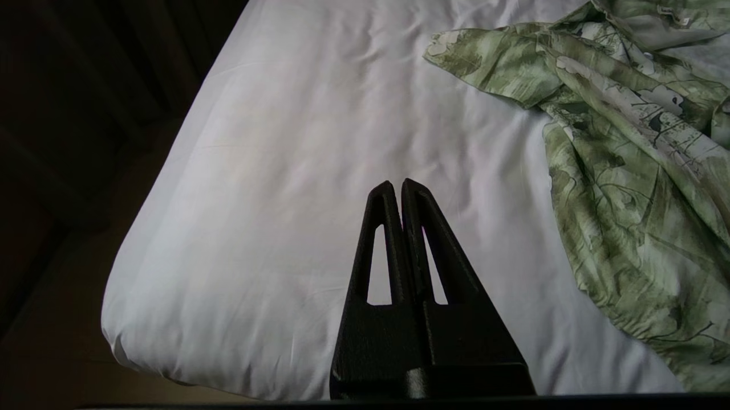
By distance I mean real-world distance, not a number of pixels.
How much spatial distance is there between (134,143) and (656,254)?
1.606 metres

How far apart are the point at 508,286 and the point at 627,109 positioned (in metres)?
0.241

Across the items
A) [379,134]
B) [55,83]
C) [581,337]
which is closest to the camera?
[581,337]

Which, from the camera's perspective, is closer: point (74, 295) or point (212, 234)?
point (212, 234)

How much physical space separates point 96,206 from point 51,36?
52.5 centimetres

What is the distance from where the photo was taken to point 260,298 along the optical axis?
316 mm

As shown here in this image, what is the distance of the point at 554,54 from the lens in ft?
1.391

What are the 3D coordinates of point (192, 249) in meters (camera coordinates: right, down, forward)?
(-0.158, 0.038, 0.341)

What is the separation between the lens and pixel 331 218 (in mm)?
361

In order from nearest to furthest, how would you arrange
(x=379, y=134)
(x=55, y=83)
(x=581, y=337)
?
(x=581, y=337) < (x=379, y=134) < (x=55, y=83)

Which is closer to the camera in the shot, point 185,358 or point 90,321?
point 185,358

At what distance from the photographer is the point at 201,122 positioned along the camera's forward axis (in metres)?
0.444

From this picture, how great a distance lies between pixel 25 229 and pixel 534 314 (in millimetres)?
1413

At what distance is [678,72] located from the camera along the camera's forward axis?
1.434ft

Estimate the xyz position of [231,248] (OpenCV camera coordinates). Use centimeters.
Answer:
(-12.1, 3.7, 34.0)

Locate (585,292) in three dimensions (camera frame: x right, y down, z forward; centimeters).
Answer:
(19.3, 7.4, 31.8)

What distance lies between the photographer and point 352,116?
0.452 meters

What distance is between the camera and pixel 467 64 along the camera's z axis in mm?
499

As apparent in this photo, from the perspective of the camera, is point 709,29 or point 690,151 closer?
point 690,151

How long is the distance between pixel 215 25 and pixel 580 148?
166.4 centimetres

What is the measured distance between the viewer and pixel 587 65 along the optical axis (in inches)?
17.16

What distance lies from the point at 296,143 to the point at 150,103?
142.8 centimetres

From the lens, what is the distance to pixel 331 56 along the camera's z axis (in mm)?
536
